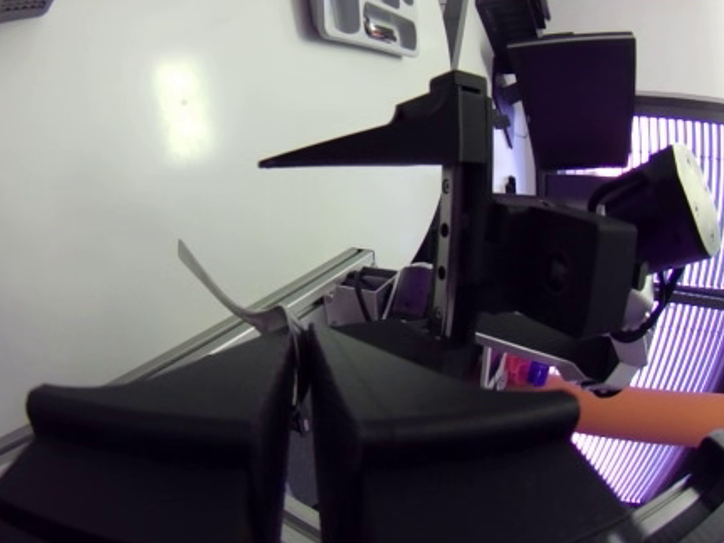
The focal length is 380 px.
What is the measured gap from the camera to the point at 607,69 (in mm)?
927

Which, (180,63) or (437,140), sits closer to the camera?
(437,140)

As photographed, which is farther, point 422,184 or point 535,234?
point 422,184

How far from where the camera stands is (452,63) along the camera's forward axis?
89.6cm

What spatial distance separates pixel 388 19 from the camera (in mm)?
547

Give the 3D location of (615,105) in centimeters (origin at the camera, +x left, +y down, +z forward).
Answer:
(-93.6, -54.9, 104.5)

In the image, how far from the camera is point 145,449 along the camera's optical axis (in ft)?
0.129

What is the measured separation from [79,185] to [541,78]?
1.324m

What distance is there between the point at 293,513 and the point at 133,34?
384mm

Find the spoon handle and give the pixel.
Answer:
(210,289)

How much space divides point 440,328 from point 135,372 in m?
0.264

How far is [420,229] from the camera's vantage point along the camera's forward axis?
0.744 meters

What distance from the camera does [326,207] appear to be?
0.489 m

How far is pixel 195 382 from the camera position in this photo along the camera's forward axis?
5.5 centimetres

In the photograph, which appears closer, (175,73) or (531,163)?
(175,73)

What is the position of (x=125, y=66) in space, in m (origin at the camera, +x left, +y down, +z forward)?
(0.192, -0.169, 0.236)

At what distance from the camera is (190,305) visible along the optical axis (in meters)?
0.335

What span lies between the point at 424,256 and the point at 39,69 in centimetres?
71.3
